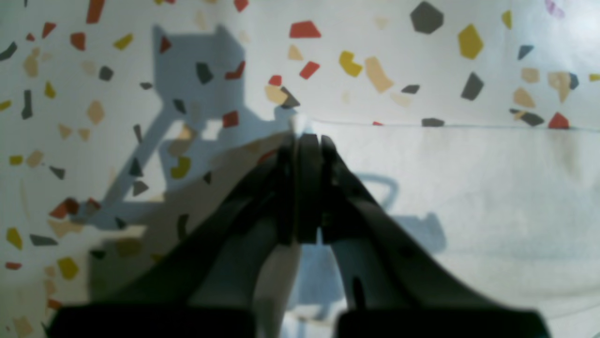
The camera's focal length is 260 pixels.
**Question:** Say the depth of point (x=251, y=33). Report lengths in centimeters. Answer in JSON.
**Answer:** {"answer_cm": 12.0}

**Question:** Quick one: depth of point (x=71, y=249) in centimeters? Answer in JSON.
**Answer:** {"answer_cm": 13.2}

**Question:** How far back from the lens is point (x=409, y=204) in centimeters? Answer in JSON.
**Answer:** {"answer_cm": 13.0}

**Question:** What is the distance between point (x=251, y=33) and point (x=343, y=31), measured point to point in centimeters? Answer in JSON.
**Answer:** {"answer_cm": 4.4}

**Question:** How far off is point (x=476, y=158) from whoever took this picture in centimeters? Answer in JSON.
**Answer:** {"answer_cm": 12.7}

